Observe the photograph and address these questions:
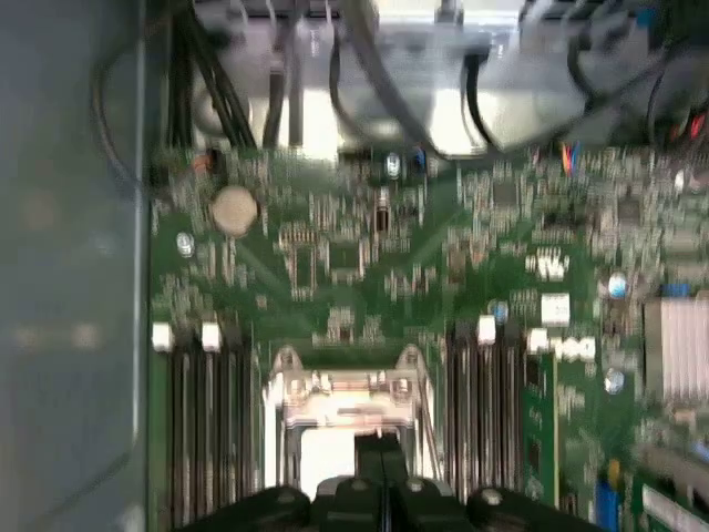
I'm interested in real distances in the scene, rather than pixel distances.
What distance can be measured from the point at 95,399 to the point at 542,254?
19.4 cm

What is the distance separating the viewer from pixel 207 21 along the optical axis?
0.207 m

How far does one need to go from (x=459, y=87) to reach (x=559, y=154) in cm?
6.1

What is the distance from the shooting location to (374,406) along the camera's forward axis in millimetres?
191

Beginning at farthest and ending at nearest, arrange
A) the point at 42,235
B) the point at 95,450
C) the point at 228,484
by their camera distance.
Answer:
the point at 228,484 > the point at 95,450 > the point at 42,235

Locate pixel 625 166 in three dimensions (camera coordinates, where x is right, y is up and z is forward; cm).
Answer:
(12.7, 4.8, 20.3)

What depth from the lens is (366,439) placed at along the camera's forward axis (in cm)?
14.7

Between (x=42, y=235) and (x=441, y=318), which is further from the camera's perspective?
(x=441, y=318)

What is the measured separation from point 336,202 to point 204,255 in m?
0.064

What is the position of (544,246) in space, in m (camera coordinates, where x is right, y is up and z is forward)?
(0.088, 0.011, 0.201)

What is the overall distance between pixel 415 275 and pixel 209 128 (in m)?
0.124

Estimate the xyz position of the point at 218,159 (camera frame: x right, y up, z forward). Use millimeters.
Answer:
(-58, 49, 192)

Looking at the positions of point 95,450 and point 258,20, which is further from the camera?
point 258,20

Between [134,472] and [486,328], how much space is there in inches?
6.38

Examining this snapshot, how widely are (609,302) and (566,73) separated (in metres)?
0.115

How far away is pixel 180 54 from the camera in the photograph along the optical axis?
0.707ft

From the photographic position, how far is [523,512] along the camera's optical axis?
98mm

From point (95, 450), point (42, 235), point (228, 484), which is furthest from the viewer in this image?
point (228, 484)

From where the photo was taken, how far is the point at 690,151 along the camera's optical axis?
0.197 metres

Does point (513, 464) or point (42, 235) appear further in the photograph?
point (513, 464)

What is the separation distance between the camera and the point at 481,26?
4.85 inches

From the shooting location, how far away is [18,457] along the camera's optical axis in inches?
4.82

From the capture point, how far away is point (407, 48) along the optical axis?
0.713 ft
